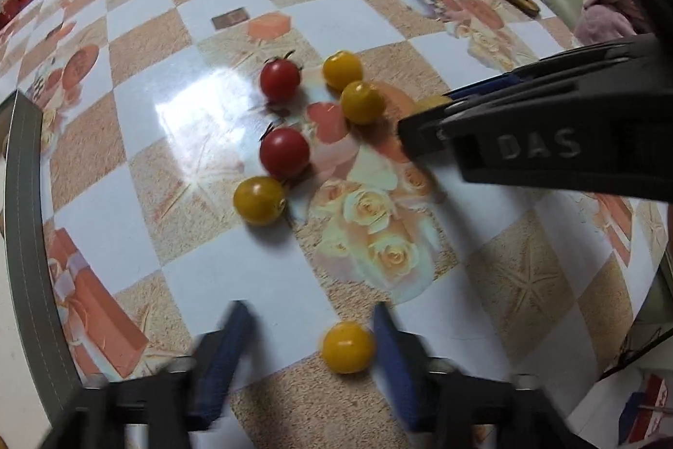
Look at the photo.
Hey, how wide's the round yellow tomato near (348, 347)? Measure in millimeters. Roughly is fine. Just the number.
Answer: 21
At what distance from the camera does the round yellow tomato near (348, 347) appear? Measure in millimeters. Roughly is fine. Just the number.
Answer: 106
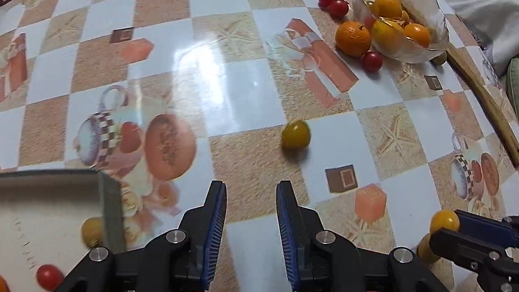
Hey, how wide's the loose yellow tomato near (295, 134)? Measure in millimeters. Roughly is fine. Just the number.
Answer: 21
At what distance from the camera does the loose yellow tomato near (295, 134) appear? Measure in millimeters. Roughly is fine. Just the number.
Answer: 179
